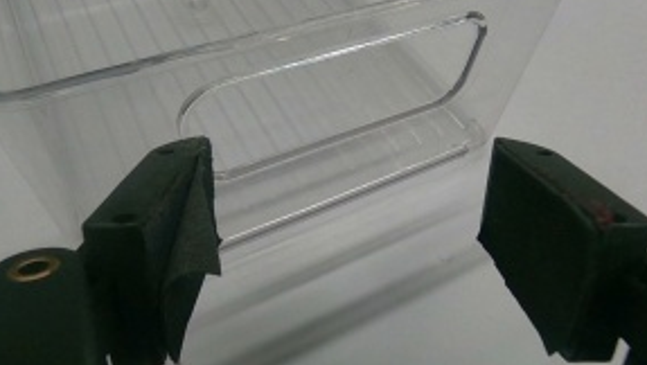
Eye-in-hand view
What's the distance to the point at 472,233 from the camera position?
That's 174 mm.
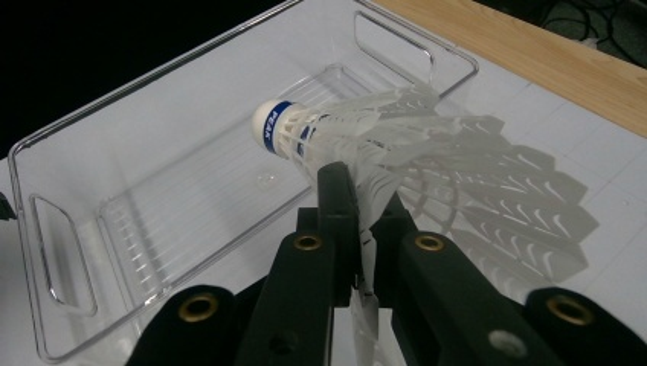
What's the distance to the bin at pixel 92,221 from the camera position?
That's 267 mm.
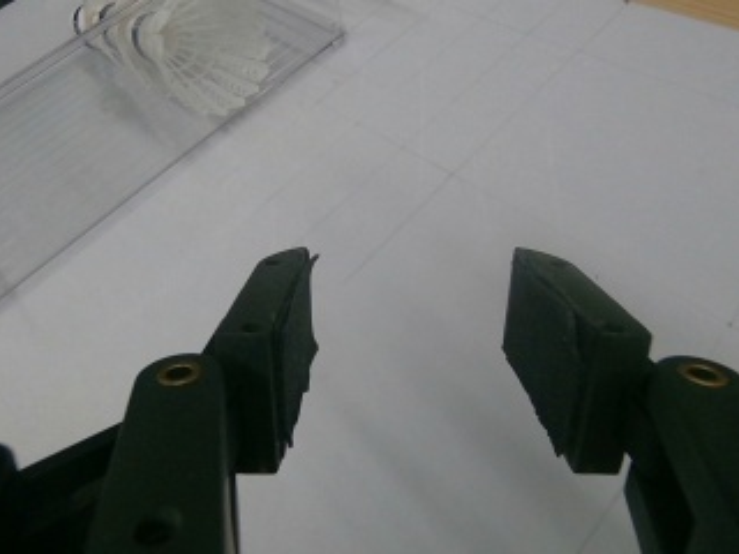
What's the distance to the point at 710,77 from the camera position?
That's 231 mm.
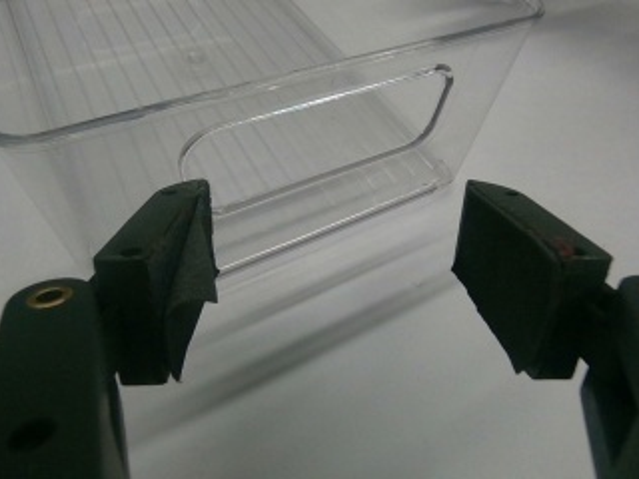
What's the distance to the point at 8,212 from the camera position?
That's 167 mm.
